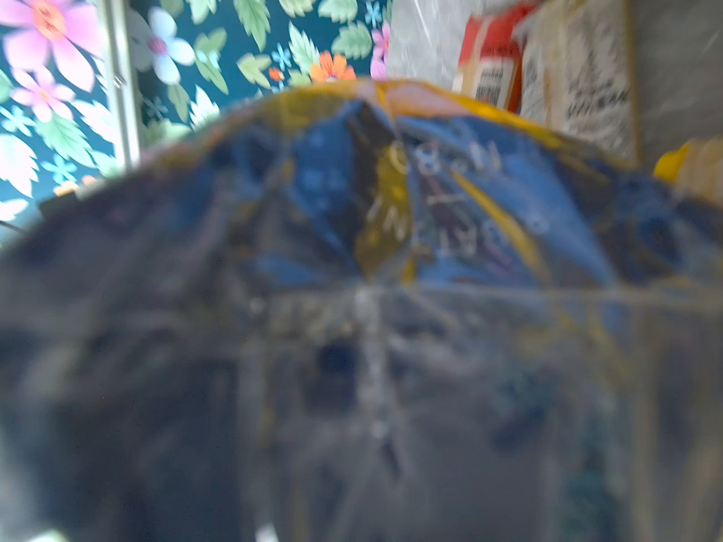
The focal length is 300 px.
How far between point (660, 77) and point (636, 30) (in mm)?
36

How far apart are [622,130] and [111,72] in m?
0.666

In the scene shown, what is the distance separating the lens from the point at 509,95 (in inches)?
9.86

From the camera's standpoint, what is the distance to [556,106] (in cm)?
19.3

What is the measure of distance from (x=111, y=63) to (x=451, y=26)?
20.11 inches

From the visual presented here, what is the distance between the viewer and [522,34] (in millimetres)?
226

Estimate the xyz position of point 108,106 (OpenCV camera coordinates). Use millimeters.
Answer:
(-399, -246, 517)

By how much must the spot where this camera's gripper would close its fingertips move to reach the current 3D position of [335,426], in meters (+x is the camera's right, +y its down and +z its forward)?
(-0.012, -0.024, -0.046)

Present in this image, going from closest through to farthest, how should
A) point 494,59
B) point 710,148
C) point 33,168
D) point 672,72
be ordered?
point 710,148 → point 672,72 → point 494,59 → point 33,168

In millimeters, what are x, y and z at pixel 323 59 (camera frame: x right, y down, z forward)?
(-67, -367, 559)

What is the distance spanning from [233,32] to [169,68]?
0.390 ft

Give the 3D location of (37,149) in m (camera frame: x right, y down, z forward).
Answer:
(-0.501, -0.179, 0.521)

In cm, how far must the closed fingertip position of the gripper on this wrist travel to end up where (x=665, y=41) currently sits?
25.4

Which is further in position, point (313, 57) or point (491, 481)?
point (313, 57)

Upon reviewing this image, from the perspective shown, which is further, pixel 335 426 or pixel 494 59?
pixel 494 59

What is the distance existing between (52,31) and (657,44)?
724 mm

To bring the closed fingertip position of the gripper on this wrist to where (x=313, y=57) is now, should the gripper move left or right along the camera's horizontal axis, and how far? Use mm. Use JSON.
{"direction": "left", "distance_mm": 93}

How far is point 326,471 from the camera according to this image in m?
0.047

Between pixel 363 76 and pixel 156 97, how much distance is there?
36.0cm

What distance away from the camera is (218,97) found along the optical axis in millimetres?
549

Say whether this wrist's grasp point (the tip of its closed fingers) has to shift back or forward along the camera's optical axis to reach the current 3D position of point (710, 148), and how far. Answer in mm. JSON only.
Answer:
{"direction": "forward", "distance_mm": 27}

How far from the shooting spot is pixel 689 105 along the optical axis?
15.0cm

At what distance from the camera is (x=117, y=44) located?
49.0 centimetres

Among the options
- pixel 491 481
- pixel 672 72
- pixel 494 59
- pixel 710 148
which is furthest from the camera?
pixel 494 59

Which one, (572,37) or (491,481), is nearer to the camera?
(491,481)

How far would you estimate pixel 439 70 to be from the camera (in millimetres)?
370

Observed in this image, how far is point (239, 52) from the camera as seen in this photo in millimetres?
531
